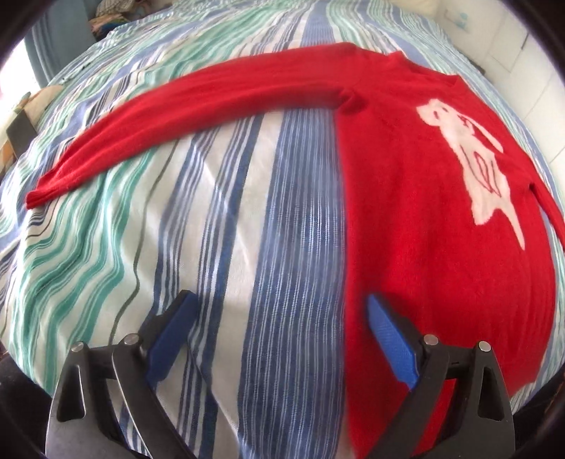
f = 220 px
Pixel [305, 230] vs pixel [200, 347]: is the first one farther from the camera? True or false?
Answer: True.
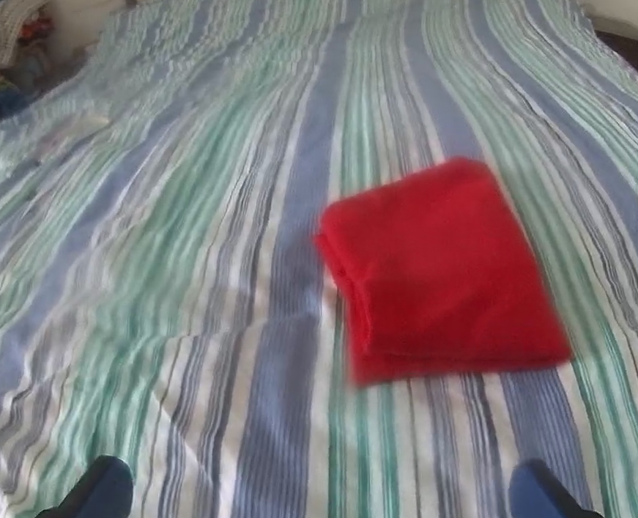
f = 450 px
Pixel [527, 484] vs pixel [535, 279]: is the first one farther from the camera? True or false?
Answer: False.
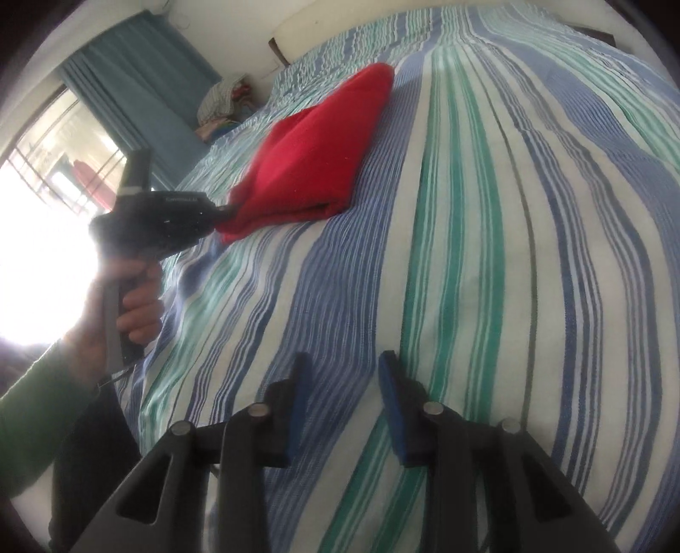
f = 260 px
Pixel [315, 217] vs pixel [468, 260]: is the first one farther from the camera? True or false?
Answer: True.
